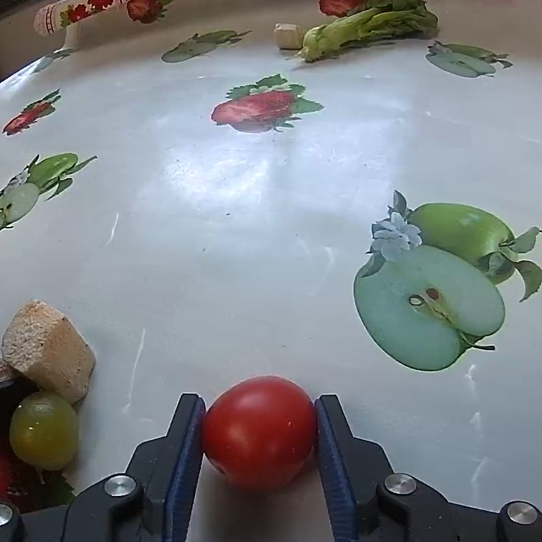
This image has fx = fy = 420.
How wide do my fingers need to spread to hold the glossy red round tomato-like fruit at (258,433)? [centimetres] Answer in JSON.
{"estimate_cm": 3.2}
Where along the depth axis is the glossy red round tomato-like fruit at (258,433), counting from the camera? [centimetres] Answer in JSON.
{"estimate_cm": 10.3}
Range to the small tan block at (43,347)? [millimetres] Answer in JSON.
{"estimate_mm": 130}
